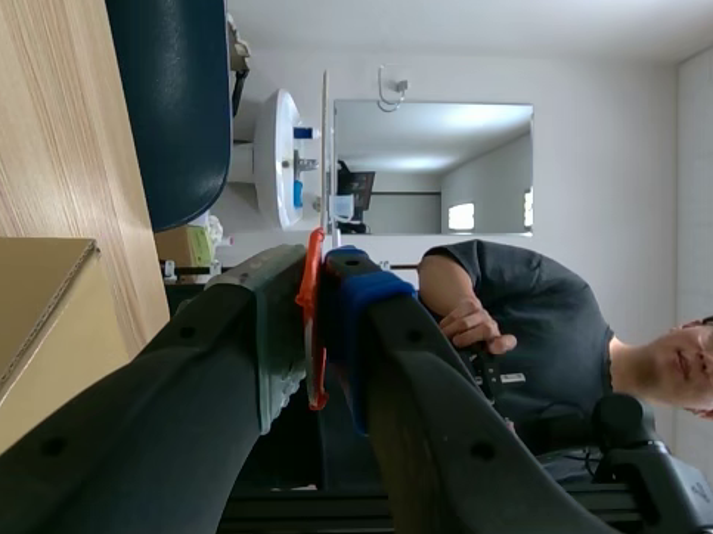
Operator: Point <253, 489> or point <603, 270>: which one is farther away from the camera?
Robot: Point <603, 270>
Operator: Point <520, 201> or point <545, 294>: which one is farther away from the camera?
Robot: Point <520, 201>
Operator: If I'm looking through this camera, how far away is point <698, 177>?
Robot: 2.52 meters
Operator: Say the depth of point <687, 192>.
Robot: 2.60 meters
